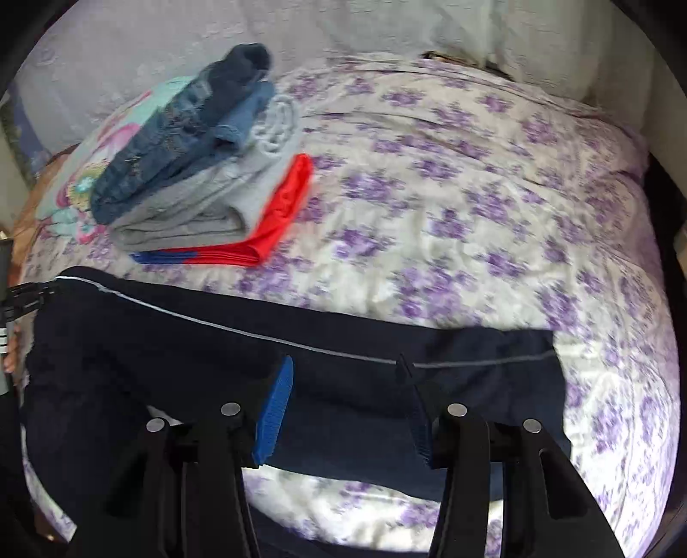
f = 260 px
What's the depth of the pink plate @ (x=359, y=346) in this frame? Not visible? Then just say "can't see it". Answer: can't see it
